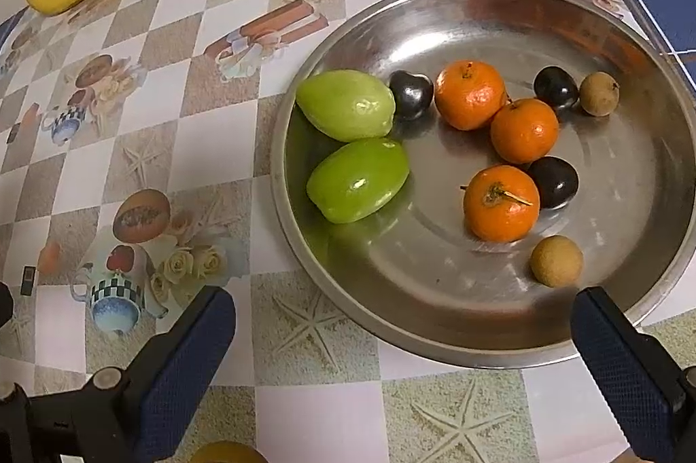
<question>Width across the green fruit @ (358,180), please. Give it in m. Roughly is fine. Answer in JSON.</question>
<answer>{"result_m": 0.04}</answer>
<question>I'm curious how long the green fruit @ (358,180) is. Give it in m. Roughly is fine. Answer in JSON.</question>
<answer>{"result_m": 0.05}</answer>
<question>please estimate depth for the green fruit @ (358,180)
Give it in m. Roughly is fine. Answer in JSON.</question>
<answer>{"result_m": 0.20}</answer>
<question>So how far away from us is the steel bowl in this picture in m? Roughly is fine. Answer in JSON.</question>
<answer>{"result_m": 0.19}</answer>
